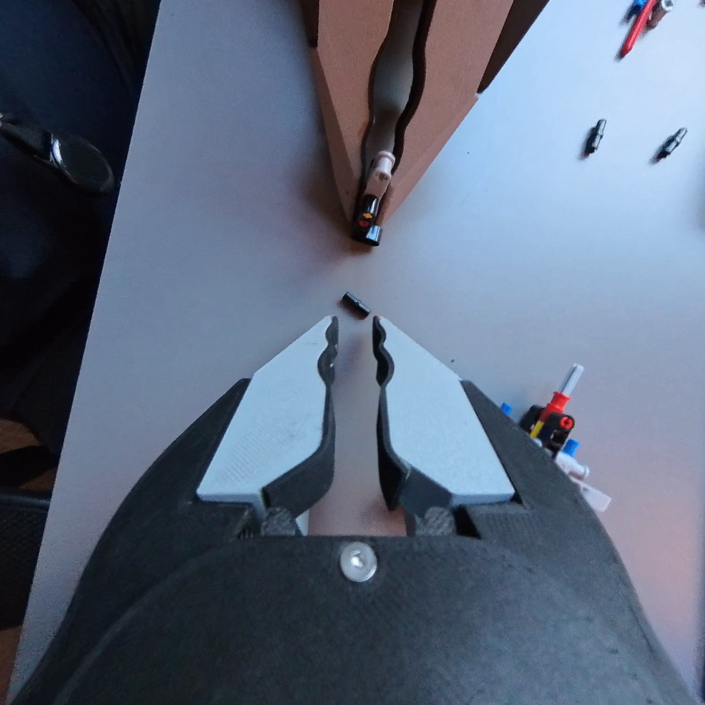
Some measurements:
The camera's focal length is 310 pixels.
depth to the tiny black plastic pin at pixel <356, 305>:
16 centimeters.
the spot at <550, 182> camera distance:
16 centimeters.
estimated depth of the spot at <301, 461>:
7 centimeters.
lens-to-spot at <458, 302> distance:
16 centimeters.
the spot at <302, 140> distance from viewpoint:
16 centimeters.
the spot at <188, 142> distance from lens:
16 centimeters.
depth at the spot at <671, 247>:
16 centimeters.
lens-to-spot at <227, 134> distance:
16 centimeters.
